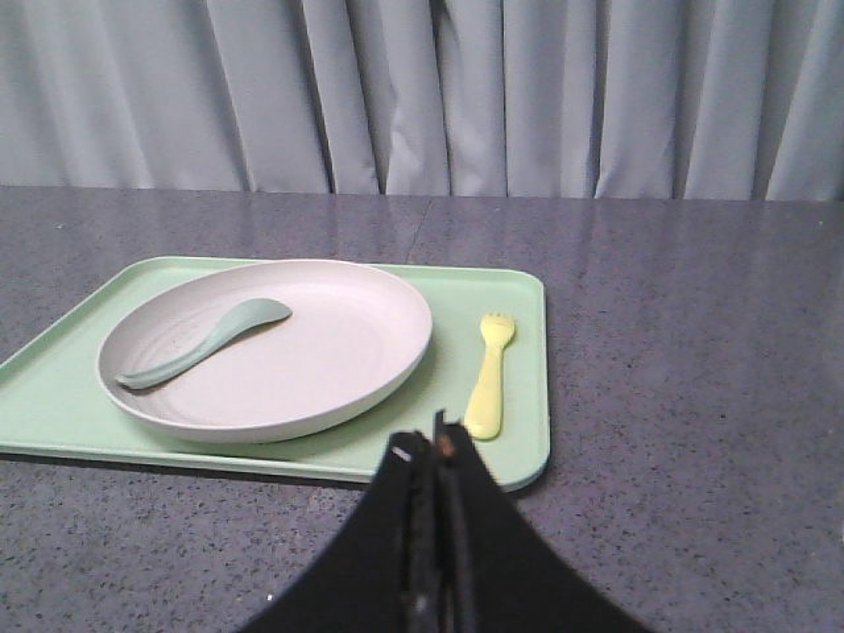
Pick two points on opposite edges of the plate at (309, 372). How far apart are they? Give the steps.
True span ≈ 21.4 cm
Edge pixels: (99, 380), (432, 324)
Span in pixels = √((432 − 99)² + (380 − 324)²) = 338 px
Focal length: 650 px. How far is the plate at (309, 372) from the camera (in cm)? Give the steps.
Distance = focal length × true span / span in pixels = 650 × 21.4 / 338 = 41.2 cm
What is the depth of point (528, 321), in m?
0.509
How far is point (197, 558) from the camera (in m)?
0.318
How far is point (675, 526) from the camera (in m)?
0.327
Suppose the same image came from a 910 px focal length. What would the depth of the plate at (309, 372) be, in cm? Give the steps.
Distance = focal length × true span / span in pixels = 910 × 21.4 / 338 = 57.6 cm
